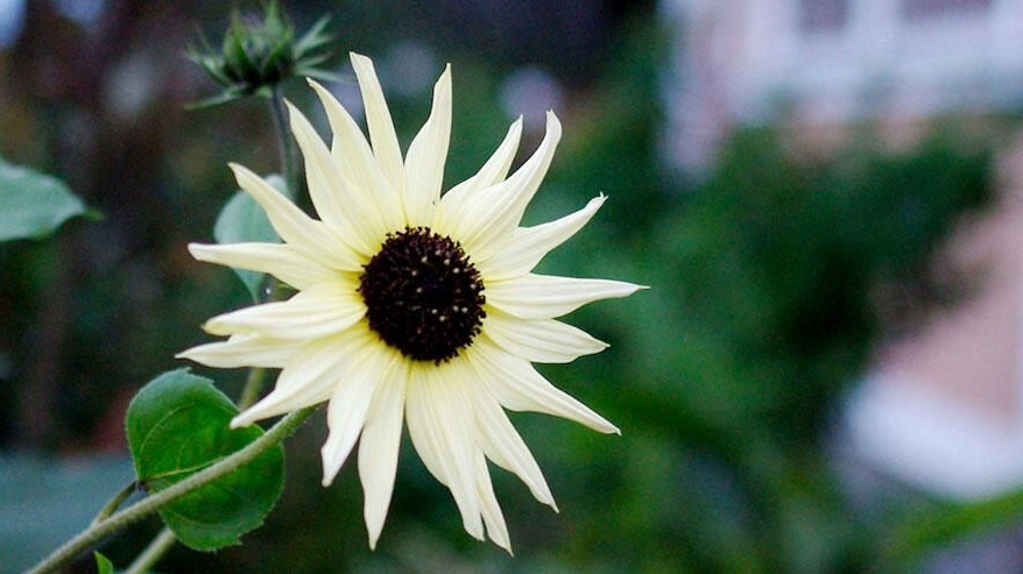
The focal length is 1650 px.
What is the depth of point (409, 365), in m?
0.33
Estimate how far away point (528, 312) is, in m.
0.33
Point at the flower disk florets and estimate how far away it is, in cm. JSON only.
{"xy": [423, 296], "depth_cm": 32.4}
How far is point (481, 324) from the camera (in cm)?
33.6
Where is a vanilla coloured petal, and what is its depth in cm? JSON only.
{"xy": [382, 447], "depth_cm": 31.4}
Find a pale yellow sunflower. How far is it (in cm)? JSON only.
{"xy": [411, 304], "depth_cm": 32.9}
